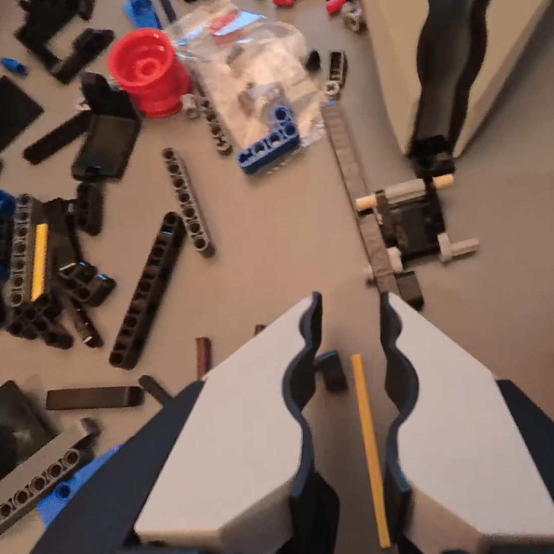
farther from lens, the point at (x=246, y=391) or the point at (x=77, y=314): The point at (x=77, y=314)
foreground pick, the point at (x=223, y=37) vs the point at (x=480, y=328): The point at (x=480, y=328)
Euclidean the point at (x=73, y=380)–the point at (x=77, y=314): 1.1 inches
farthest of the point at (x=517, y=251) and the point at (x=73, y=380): The point at (x=73, y=380)
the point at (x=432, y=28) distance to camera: 8.1 inches
